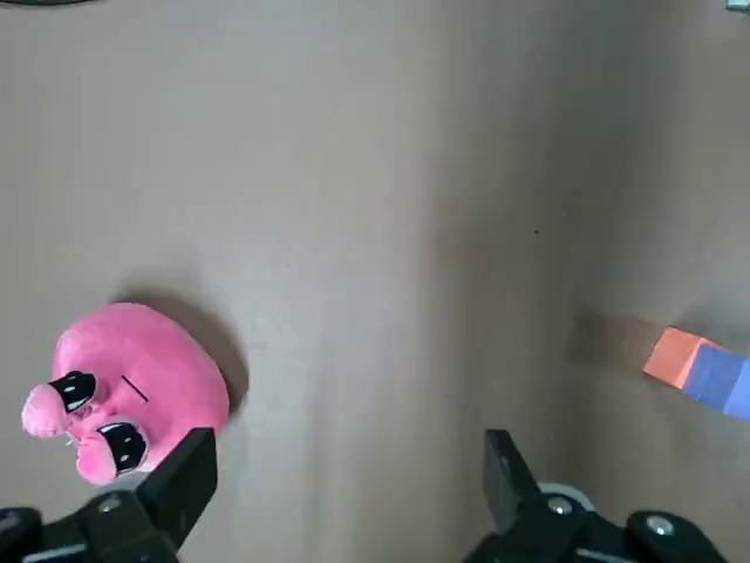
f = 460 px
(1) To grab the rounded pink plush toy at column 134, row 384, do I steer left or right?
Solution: left
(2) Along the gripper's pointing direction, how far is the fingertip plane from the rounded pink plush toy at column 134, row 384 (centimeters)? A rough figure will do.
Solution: 27
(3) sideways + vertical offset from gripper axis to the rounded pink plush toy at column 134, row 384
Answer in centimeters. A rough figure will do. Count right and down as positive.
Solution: [-23, 8]
